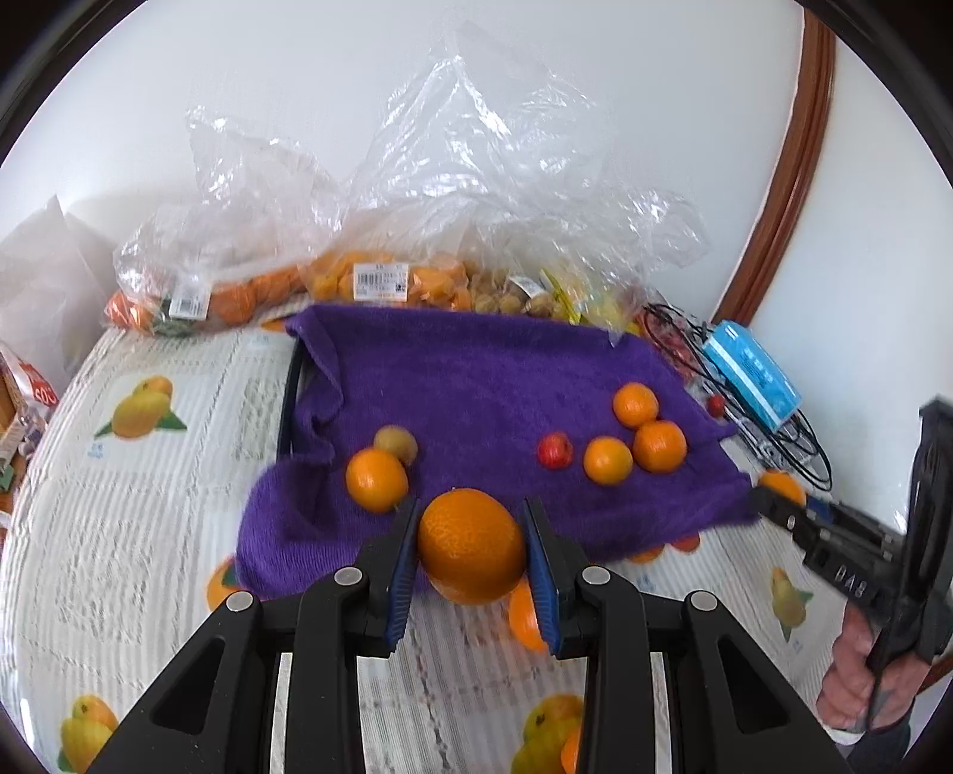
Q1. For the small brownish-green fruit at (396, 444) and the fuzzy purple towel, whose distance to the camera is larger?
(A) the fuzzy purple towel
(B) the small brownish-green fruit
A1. A

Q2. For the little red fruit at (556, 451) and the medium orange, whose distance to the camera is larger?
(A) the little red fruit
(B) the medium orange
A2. A

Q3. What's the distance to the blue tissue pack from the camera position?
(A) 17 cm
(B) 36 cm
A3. B

